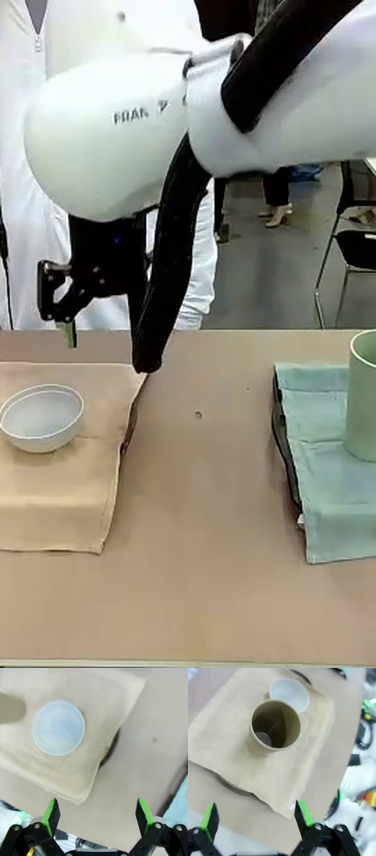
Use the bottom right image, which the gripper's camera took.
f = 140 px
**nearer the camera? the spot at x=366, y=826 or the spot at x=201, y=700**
the spot at x=201, y=700

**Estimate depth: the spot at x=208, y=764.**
about 0.326 meters

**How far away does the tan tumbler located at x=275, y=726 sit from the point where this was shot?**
about 0.321 meters

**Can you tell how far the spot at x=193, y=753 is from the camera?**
about 0.316 meters

